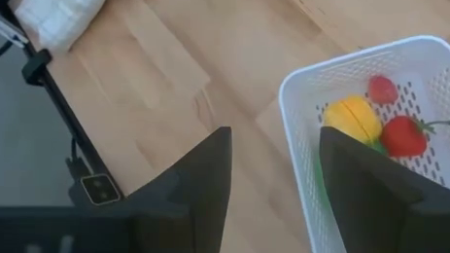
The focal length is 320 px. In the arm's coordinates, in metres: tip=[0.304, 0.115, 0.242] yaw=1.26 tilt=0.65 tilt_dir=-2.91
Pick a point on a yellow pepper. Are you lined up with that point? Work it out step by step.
Yellow pepper: at (351, 116)
Where the gripper would land if it went straight down: (346, 141)
Offset right in the image ≈ 0.010 m
Offset up in the image ≈ 0.024 m
Image right, in the arm's axes = (cos(yaw), sin(yaw)) = (cos(1.26), sin(1.26)) = (0.306, 0.952)
Image up, in the arm's axes = (-sin(yaw), cos(yaw)) = (-0.952, 0.306)
Move = offset right * image right + offset up * image up = 0.010 * (0.306, 0.952) + 0.024 * (-0.952, 0.306) = (-0.020, 0.017) m
New position = tip + move = (0.304, 0.115) + (-0.020, 0.017) = (0.284, 0.132) m
Distance to move = sqrt((-0.020)^2 + 0.017^2) = 0.026 m
Lined up (within 0.02 m)? 0.026 >= 0.02, so no
